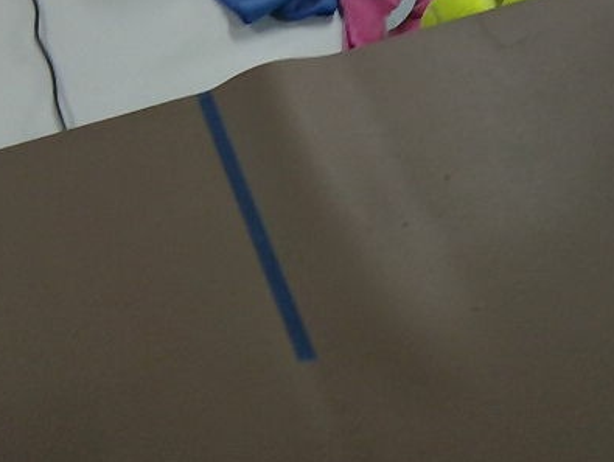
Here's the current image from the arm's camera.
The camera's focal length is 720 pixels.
(1) Checking: how far is the spot at (x=238, y=243) from my camera right now? No need to be exact.
Solution: approximately 17 inches
(2) How far do you reckon the spot at (x=139, y=87) is from the spot at (x=420, y=150)? No need to be exact.
Solution: approximately 11 inches
(3) So how far is the spot at (x=353, y=274) from the spot at (x=426, y=248)? No need to be exact.
Solution: approximately 2 inches
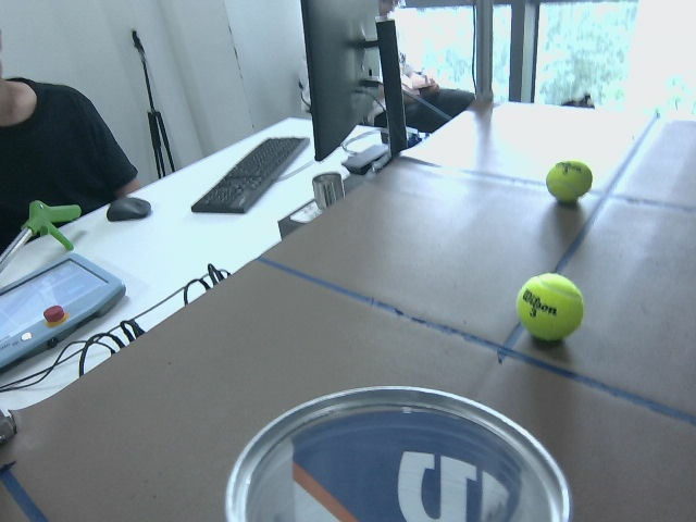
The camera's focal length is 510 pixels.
(4) Checking: how far is the spot at (x=510, y=174) from my camera right now? No need to be exact.
Solution: approximately 36 inches
(5) How far do you reckon the spot at (x=315, y=327) is from the spot at (x=649, y=359)? No need to be exact.
Solution: approximately 14 inches
(6) So how far is the spot at (x=291, y=336) from the spot at (x=207, y=251)? No need to be exact.
Solution: approximately 19 inches
